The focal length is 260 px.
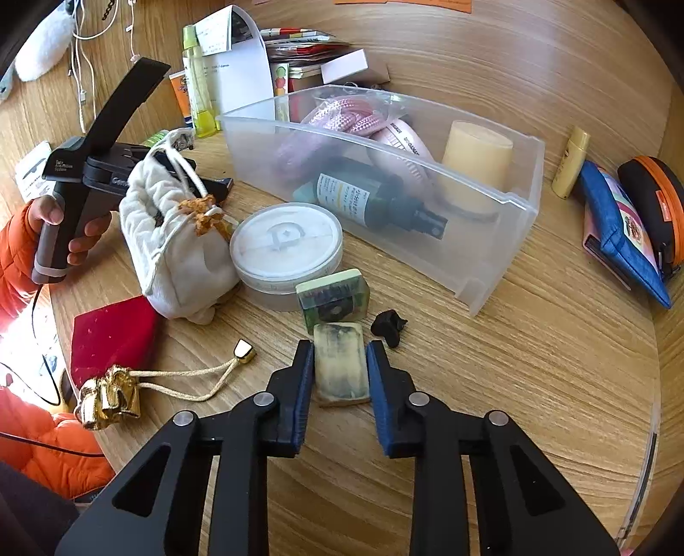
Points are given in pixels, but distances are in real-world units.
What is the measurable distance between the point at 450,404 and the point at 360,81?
0.381m

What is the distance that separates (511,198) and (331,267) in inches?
3.68

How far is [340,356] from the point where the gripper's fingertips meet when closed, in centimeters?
1.2

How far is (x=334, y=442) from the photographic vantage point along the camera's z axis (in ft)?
0.338

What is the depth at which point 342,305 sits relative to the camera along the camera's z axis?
0.129m

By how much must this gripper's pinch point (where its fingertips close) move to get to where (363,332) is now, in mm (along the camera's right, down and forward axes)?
(13, -11, 9)

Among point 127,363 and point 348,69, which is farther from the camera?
point 348,69

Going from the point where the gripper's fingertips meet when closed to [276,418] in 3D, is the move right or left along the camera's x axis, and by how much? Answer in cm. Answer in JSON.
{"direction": "left", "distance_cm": 1.9}

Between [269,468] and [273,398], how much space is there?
0.052 m

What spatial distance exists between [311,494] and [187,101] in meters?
0.571

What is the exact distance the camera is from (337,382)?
4.38 inches

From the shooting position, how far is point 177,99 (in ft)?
1.111

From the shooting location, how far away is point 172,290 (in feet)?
0.363

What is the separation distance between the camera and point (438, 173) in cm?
10.4

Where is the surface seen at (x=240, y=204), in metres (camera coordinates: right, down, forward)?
(-0.088, -0.072, 0.219)

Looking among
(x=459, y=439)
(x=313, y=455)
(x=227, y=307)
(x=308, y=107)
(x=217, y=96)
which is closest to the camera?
(x=459, y=439)

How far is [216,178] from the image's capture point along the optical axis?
25.7cm

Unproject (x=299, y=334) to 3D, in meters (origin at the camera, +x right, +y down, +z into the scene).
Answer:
(-0.020, 0.027, 0.139)

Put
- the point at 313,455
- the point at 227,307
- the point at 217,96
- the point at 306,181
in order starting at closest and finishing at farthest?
the point at 313,455 → the point at 227,307 → the point at 306,181 → the point at 217,96

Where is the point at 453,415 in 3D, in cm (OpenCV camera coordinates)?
(3.6, 4.1, 6.9)

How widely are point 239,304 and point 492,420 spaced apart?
0.141 m

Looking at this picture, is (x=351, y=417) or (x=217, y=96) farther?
(x=217, y=96)

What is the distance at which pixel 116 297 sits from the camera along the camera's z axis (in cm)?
15.5

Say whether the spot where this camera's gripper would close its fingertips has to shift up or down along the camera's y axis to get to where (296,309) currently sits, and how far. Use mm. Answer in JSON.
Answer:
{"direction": "up", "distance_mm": 23}

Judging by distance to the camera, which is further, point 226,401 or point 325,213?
point 325,213

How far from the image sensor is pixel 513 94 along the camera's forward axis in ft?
0.730

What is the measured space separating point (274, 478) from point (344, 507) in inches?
1.32
